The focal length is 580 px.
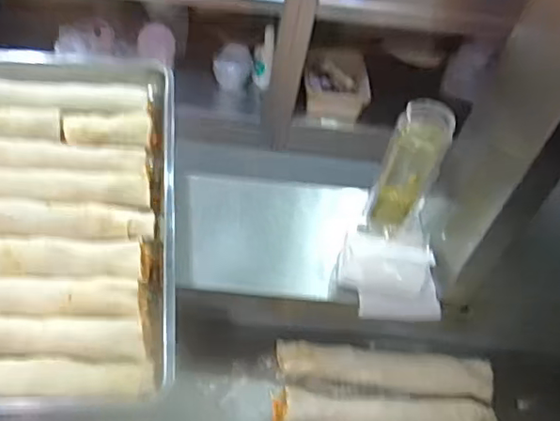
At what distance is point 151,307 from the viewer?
656mm

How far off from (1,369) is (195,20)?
2.053 m

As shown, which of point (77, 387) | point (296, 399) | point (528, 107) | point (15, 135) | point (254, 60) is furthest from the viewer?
point (254, 60)

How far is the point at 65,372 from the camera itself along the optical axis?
1.817 feet

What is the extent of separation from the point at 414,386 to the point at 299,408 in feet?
0.549

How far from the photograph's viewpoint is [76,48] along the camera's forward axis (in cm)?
219.2

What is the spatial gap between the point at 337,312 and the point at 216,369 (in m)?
0.192

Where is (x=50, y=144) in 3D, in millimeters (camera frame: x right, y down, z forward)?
(-325, -92, 798)

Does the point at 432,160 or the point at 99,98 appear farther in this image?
the point at 99,98

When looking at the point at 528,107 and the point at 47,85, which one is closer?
the point at 528,107

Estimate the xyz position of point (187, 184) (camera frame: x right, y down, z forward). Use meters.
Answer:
(-0.130, -0.034, 0.796)

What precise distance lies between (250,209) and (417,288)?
0.250 meters

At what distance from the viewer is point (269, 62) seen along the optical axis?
234.4cm

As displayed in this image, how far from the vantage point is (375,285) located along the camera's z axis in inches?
28.53

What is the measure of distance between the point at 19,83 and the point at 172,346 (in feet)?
1.666

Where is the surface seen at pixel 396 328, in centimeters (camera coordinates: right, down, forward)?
(16.1, 16.8, 81.7)

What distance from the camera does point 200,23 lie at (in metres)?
2.379

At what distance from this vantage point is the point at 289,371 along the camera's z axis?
2.439 ft

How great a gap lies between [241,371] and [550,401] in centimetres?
40.8

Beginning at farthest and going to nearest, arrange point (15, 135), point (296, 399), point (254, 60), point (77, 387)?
point (254, 60) > point (15, 135) > point (296, 399) > point (77, 387)

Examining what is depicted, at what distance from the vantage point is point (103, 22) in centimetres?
234.5

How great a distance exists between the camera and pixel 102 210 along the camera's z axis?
71.7cm
